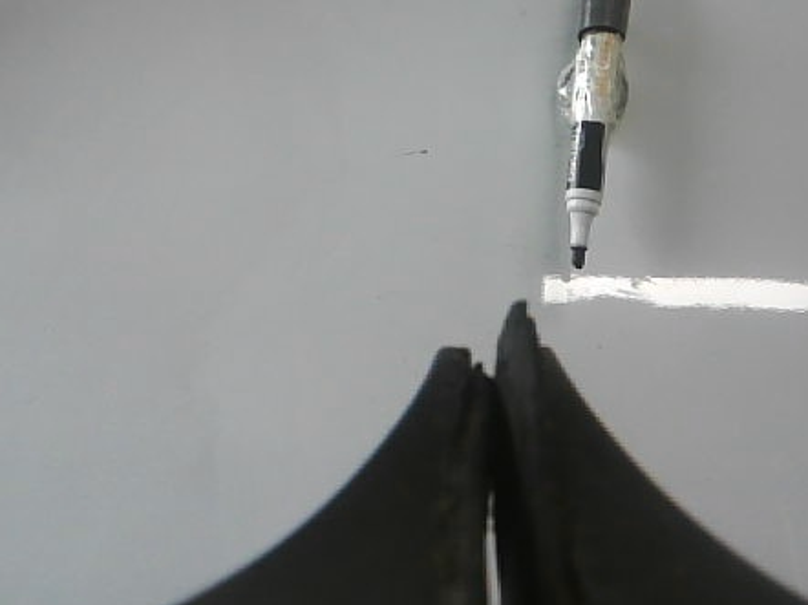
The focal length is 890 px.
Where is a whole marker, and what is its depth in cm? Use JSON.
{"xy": [593, 103], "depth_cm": 35.6}
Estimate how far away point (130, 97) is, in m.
0.383
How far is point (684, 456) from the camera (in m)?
0.357
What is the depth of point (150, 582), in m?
0.346
